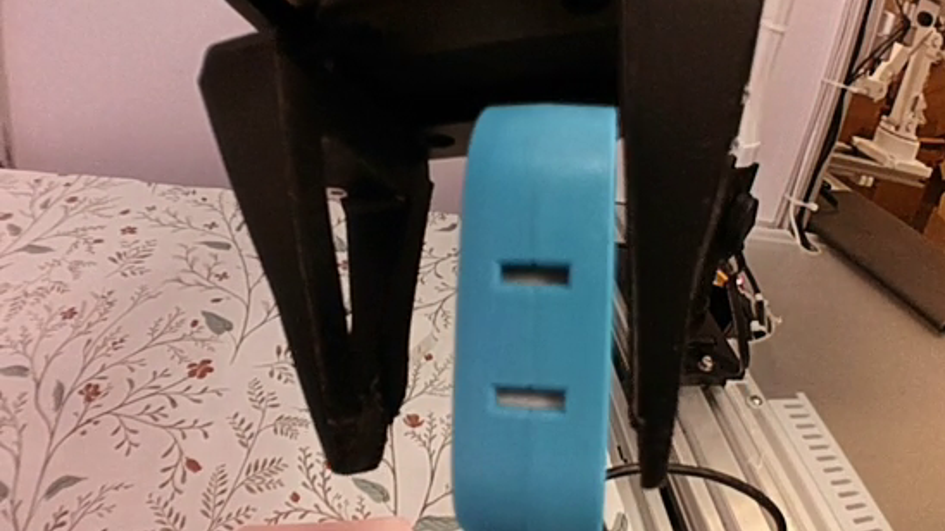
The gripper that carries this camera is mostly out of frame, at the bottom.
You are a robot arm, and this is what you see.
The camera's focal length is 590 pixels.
Is 0.028 metres more than the distance from the fingertips to the block?
(A) Yes
(B) No
B
